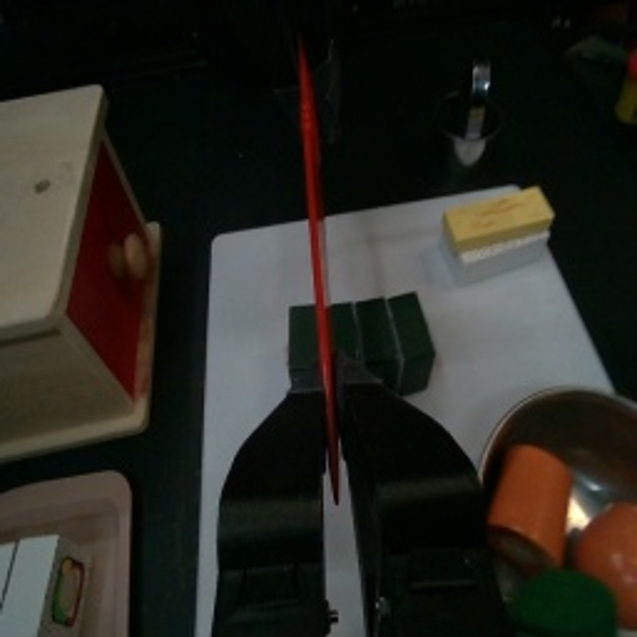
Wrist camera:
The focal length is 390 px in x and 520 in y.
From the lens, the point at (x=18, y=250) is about 0.20 m away.
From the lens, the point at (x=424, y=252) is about 0.30 m away.
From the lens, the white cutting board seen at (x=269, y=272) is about 0.30 m away.
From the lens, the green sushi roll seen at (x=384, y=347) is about 0.23 m away.
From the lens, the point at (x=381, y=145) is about 0.36 m away.
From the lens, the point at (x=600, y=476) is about 0.21 m away.
